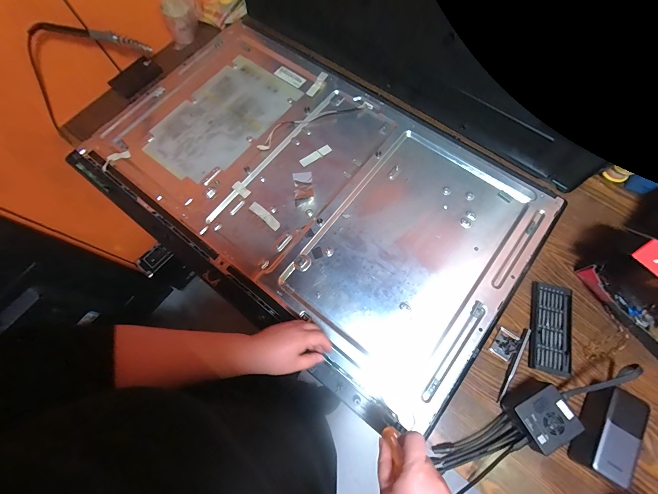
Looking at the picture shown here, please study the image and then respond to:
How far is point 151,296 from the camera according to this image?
1.144m

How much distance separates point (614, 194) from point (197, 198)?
0.866 m

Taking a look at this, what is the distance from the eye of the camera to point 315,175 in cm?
60.2

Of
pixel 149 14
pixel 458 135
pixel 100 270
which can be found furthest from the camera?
pixel 100 270

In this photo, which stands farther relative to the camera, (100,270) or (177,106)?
(100,270)

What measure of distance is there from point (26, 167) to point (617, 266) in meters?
1.402

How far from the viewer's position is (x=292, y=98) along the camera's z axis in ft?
2.143

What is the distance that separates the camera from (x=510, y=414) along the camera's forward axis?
0.464 meters

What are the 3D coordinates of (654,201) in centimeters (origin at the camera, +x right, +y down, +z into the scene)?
(61.0, -8.6, 53.2)

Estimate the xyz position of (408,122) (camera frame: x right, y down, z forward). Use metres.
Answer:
(0.173, -0.271, 0.627)

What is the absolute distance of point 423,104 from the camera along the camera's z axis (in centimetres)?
65.0

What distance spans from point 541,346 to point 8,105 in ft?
3.906

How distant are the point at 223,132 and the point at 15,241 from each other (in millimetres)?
621

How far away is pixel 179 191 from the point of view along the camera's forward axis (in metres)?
0.613

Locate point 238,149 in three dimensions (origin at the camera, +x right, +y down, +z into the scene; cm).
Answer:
(-19.5, -20.9, 62.8)

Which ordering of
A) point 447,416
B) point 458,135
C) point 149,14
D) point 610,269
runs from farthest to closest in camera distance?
point 149,14
point 458,135
point 610,269
point 447,416

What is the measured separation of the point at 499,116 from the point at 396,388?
1.884ft

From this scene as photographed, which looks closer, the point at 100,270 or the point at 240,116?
the point at 240,116

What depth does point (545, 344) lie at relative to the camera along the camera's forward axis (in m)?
0.487

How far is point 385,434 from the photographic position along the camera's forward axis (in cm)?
37.6

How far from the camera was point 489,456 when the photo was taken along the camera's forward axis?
17.49 inches

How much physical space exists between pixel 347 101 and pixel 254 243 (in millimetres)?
375
